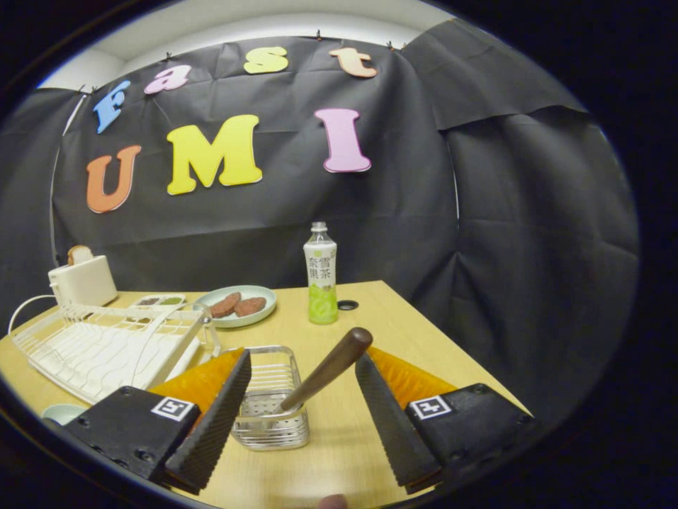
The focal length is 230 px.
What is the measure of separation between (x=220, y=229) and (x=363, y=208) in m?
0.474

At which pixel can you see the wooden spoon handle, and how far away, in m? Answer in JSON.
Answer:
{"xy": [330, 368], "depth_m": 0.114}

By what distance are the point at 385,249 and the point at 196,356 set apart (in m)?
0.663

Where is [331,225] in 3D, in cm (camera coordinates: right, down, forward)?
(-2.1, -10.6, 73.1)

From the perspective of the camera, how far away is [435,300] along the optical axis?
84.8 centimetres

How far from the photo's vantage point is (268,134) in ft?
2.110

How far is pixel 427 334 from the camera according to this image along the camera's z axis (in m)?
0.369

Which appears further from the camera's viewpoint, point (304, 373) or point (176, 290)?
point (176, 290)

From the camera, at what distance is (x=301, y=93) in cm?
63.6

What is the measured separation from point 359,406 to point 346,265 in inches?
22.53

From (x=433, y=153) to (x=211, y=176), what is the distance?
0.809 metres

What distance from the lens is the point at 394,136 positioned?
722mm

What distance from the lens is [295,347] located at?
0.351 meters

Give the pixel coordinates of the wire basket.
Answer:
(269, 404)

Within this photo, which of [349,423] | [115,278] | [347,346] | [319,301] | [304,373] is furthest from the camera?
[115,278]

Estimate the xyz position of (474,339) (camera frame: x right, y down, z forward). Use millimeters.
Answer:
(540, 364, 705)

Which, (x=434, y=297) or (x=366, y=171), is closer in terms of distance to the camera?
(x=366, y=171)

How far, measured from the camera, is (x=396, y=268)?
0.794 metres

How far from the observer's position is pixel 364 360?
0.424 ft
